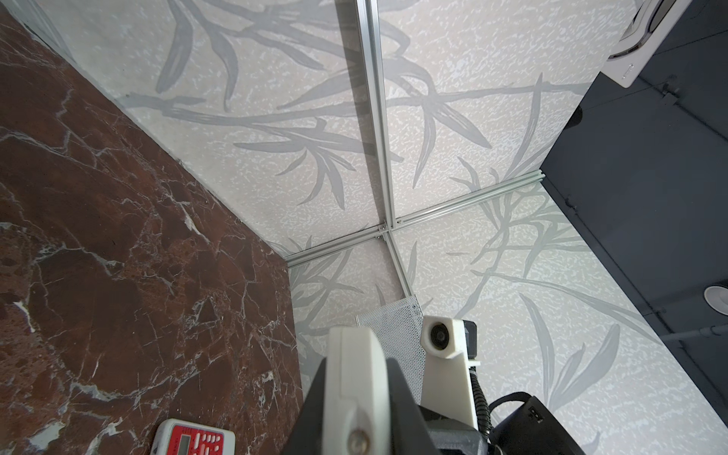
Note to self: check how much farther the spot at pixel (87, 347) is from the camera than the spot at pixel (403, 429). The camera's distance to the spot at pixel (87, 347) is greater than its distance to the spot at pixel (403, 429) by 186 millimeters.
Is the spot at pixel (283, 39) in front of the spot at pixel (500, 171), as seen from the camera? yes
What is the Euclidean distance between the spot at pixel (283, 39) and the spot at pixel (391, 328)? The straight-line distance between the spot at pixel (283, 39) and the spot at pixel (391, 328) is 648 millimeters.
